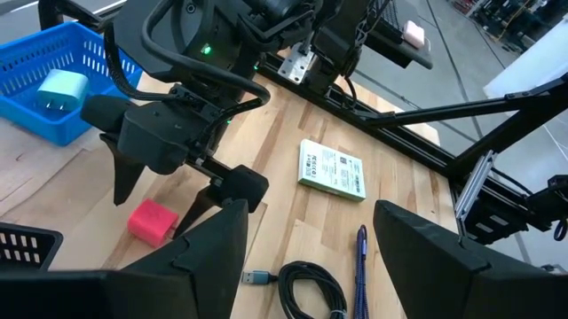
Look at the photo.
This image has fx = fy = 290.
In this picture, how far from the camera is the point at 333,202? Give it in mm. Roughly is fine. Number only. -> 452
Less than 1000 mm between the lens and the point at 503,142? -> Yes
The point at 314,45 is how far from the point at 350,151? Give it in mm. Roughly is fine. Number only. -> 205
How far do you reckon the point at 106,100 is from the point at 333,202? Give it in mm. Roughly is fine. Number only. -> 328
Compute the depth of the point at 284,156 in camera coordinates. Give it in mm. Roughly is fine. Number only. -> 468
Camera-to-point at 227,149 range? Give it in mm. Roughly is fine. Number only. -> 428
